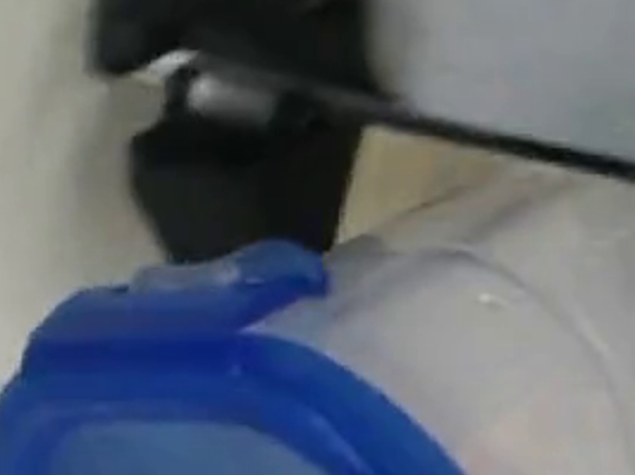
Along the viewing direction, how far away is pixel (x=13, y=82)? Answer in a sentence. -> The camera is separated from pixel (x=13, y=82) by 10.4 in.
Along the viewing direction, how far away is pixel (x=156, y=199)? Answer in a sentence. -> The camera is separated from pixel (x=156, y=199) by 7.0 in.
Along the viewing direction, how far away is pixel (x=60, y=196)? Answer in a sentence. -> The camera is separated from pixel (x=60, y=196) by 10.6 in.
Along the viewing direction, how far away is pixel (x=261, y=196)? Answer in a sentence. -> The camera is separated from pixel (x=261, y=196) by 6.9 in.
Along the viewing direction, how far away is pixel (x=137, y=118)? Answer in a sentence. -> The camera is separated from pixel (x=137, y=118) by 10.6 in.
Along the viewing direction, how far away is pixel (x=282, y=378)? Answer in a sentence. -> The camera is separated from pixel (x=282, y=378) by 4.7 in.
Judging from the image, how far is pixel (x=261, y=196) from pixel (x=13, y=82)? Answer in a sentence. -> Measured point to point, pixel (x=261, y=196) and pixel (x=13, y=82) are 4.3 in apart.
